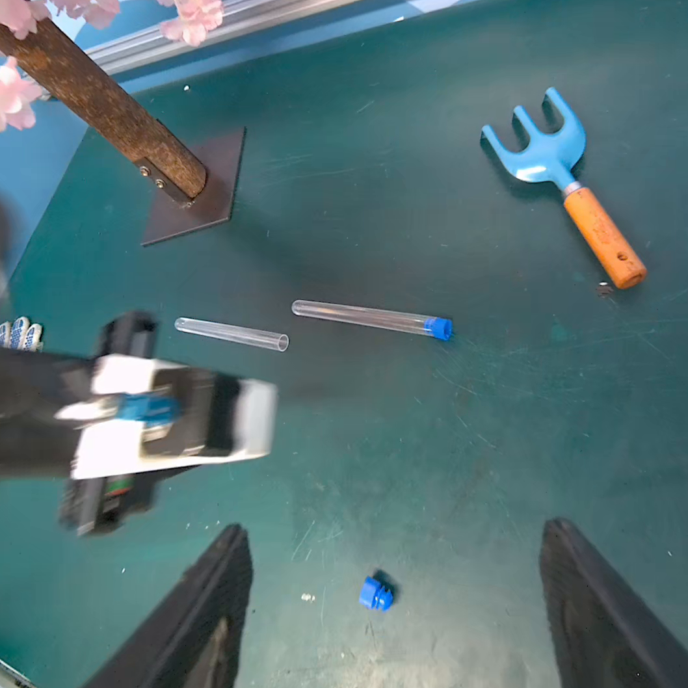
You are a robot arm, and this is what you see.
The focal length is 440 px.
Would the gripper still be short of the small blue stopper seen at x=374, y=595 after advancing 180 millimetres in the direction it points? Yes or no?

No

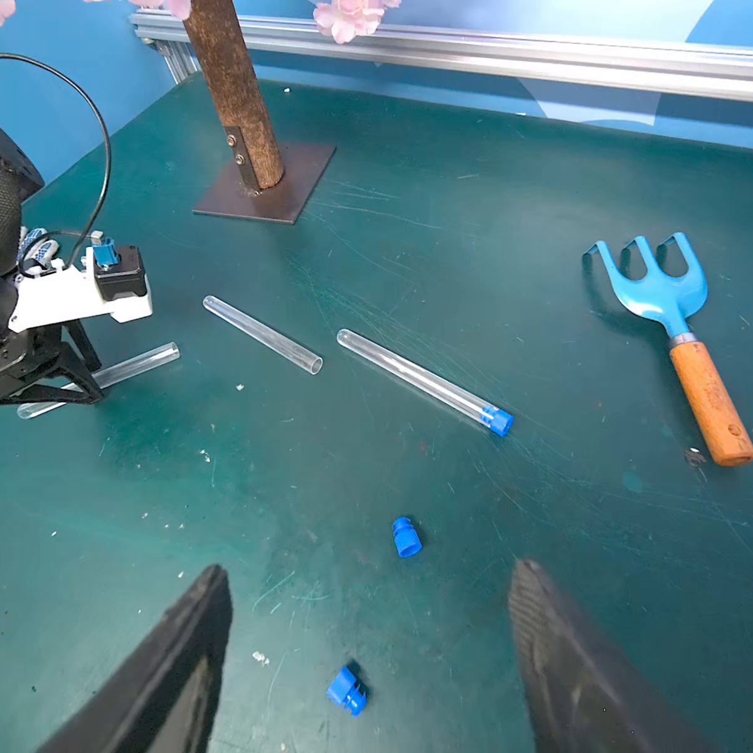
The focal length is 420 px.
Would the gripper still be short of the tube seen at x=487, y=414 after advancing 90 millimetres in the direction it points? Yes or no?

Yes

